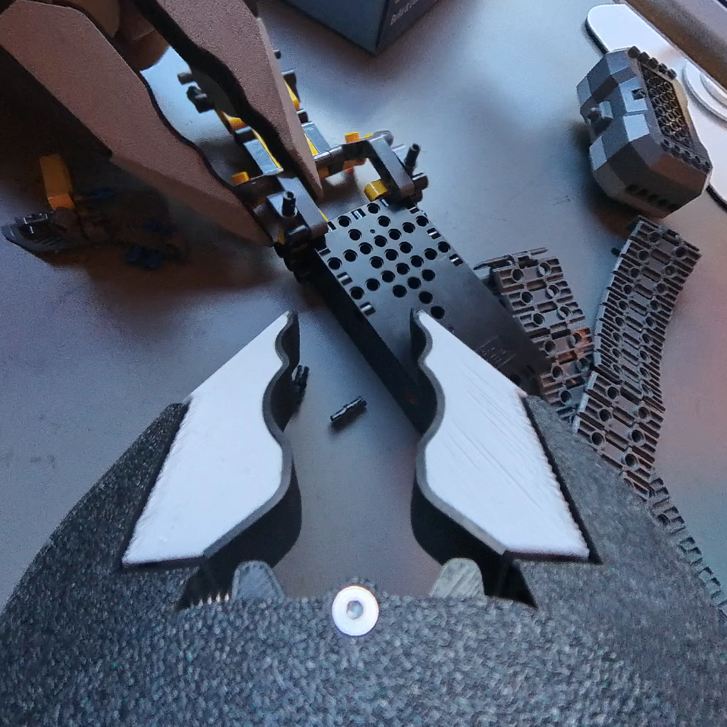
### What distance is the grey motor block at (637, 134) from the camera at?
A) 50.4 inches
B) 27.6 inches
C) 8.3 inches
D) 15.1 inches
C

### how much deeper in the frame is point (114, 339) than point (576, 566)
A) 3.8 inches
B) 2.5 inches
A

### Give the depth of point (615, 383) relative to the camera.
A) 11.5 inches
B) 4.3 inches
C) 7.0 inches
C

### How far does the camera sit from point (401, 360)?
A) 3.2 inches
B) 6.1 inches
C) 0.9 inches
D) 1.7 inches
B

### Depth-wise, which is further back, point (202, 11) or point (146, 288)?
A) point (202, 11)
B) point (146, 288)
B

